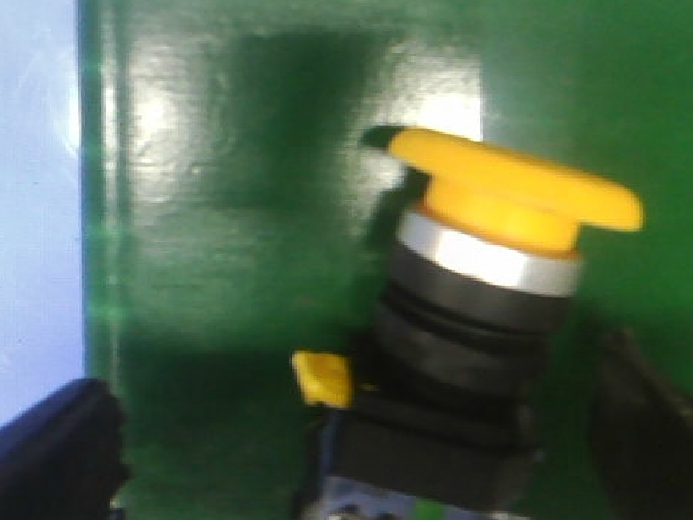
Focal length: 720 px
Between point x=477, y=448 and point x=44, y=37, which is further from where the shot was taken?
[1] point x=44, y=37
[2] point x=477, y=448
=> [1]
What depth would a depth sensor at the camera report for point x=3, y=375?
[1] 80.9 centimetres
[2] 19.6 centimetres
[3] 39.8 centimetres
[4] 9.6 centimetres
=> [2]
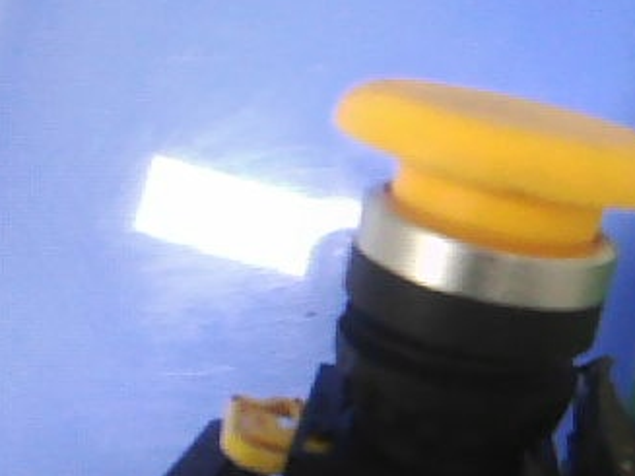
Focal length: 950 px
What depth would a depth sensor at the camera report for point x=257, y=115?
[1] 24.5 centimetres
[2] 46.2 centimetres
[3] 6.8 centimetres
[4] 12.9 centimetres
=> [1]
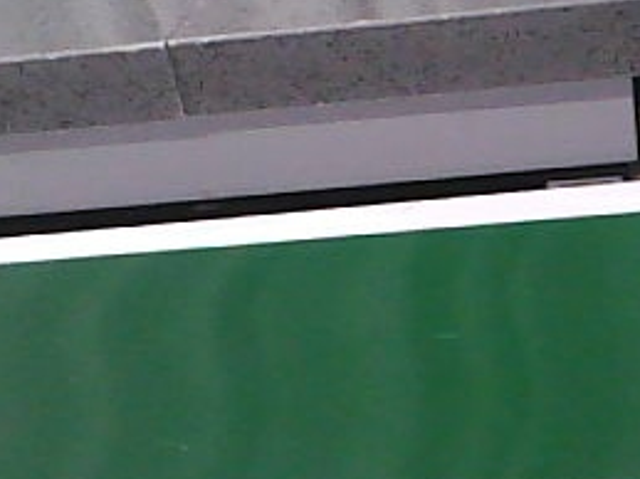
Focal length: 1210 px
What depth would a depth sensor at the camera report for point x=139, y=282?
[1] 73.5 centimetres
[2] 43.1 centimetres
[3] 25.2 centimetres
=> [2]
